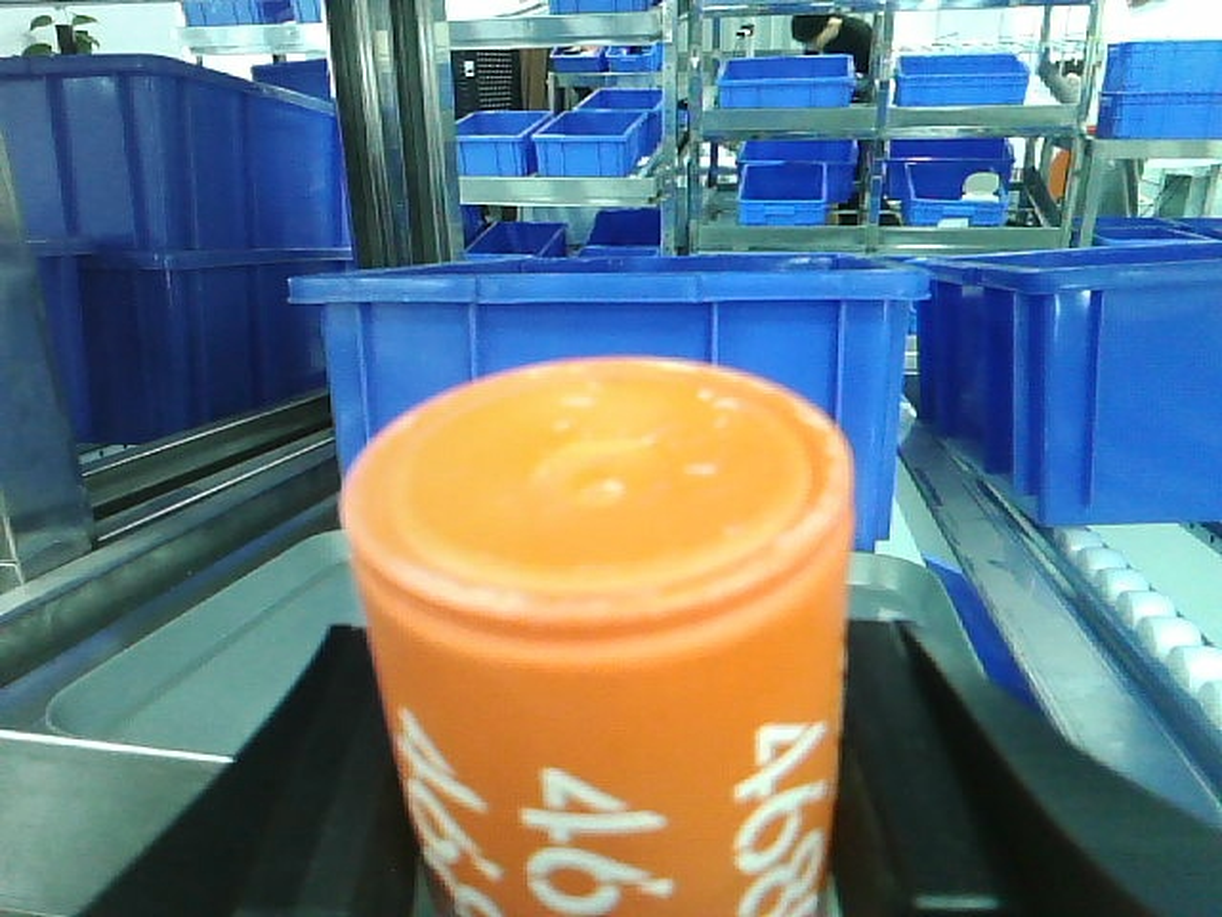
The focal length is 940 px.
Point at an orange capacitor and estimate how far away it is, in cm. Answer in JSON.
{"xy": [602, 575], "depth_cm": 7.1}
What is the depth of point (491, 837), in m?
0.080
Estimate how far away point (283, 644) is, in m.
0.451
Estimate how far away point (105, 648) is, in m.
0.450
